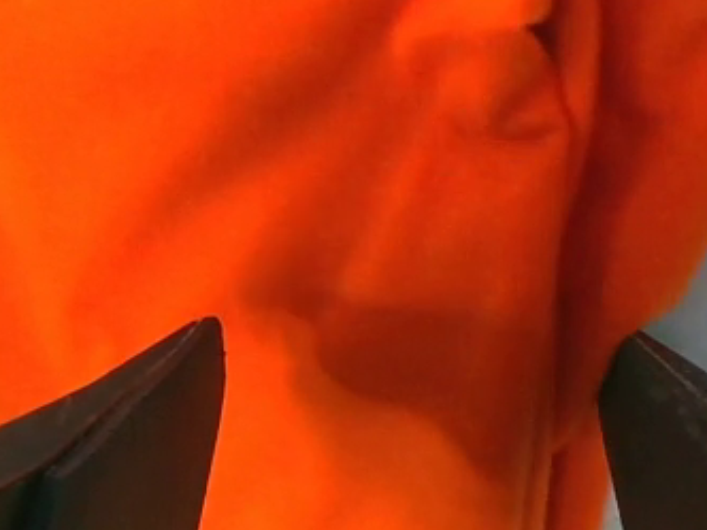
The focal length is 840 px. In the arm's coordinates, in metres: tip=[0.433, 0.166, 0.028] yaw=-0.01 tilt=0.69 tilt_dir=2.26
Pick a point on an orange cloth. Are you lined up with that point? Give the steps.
Orange cloth: pixel (367, 105)
Where the gripper would land if lowered vertically: (407, 341)
Error right in the picture ≈ -0.004 m
Error up in the picture ≈ 0.043 m
Picture right, in the arm's axes = (cos(yaw), sin(yaw)) = (cos(-0.01), sin(-0.01)) = (1.000, -0.010)
Picture up, in the arm's axes = (-sin(yaw), cos(yaw)) = (0.010, 1.000)
Move = error right × picture right + error up × picture up = -0.004 × (1.000, -0.010) + 0.043 × (0.010, 1.000) = (-0.004, 0.043) m
Goal = tip + move = (0.433, 0.166) + (-0.004, 0.043) = (0.429, 0.209) m
Length of the move = √((-0.004)² + 0.043²) = 0.043 m
Lined up (within 0.02 m)? 0.043 ≥ 0.02, so no
